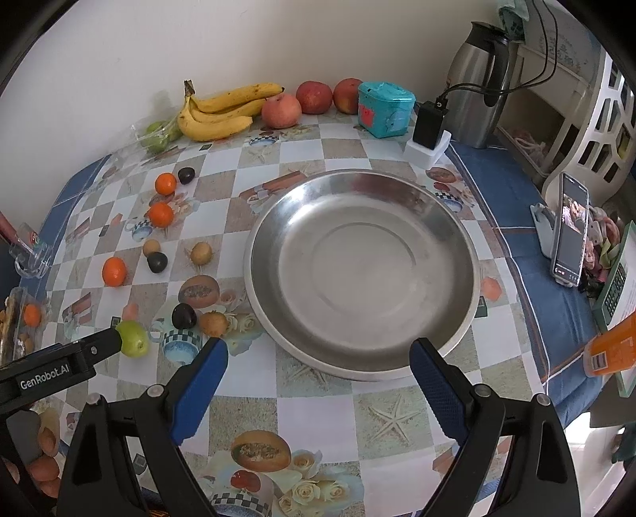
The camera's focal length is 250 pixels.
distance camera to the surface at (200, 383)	7.8 cm.
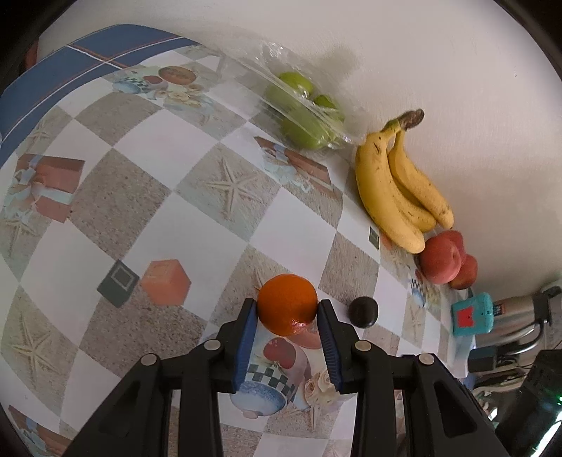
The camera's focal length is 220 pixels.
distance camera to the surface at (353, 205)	23.8 cm.
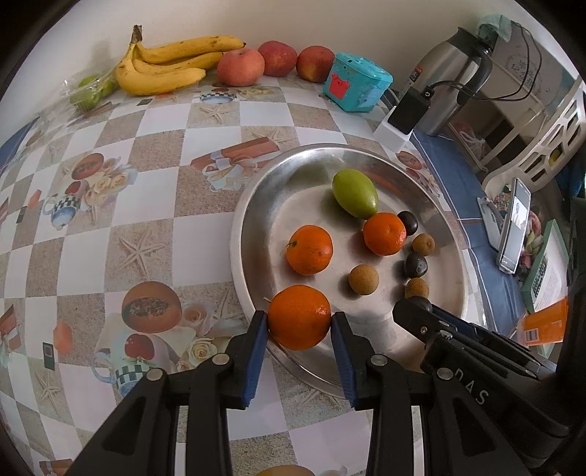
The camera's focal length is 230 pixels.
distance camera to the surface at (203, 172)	19.5 cm.
